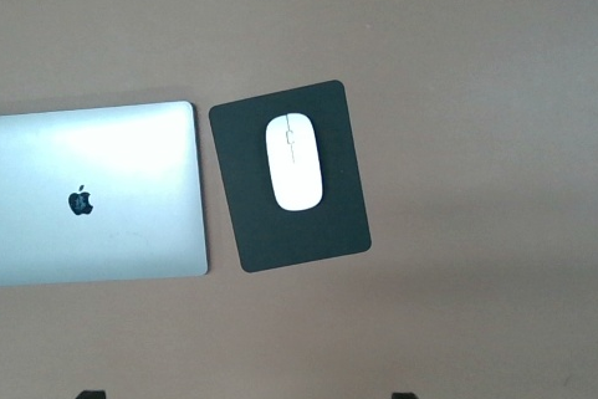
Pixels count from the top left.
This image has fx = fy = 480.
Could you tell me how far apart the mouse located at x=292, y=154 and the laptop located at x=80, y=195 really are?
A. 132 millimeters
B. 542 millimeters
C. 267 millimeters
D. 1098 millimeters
C. 267 millimeters
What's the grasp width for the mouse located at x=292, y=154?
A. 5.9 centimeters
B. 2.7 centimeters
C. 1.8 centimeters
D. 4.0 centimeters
A. 5.9 centimeters
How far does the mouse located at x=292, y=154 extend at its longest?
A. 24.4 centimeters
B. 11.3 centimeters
B. 11.3 centimeters
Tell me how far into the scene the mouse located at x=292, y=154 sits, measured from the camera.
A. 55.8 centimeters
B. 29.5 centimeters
A. 55.8 centimeters
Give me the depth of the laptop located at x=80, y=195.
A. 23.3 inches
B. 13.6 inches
A. 23.3 inches
